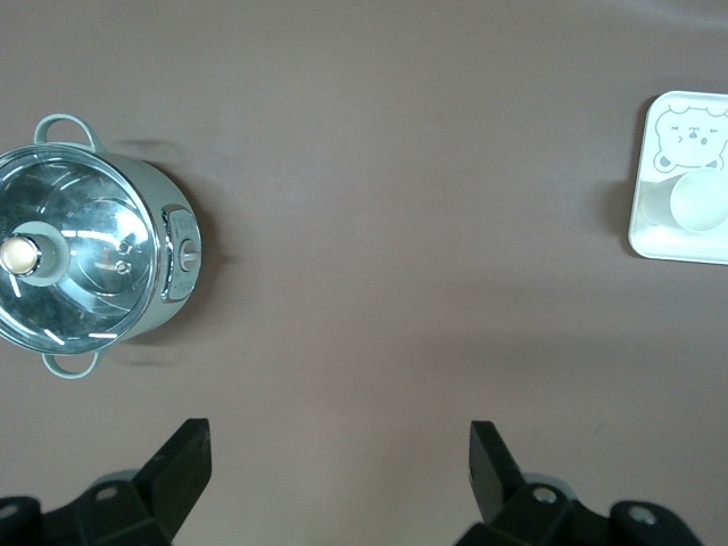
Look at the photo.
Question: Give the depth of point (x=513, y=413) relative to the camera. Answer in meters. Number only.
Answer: 0.643

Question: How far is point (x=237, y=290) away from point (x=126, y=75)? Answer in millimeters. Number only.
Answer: 334

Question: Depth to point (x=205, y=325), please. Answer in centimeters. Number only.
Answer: 64.3

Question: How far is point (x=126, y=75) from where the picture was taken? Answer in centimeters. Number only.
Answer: 60.5

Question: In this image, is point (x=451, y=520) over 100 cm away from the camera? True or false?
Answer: False

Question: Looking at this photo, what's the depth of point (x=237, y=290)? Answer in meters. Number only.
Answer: 0.635

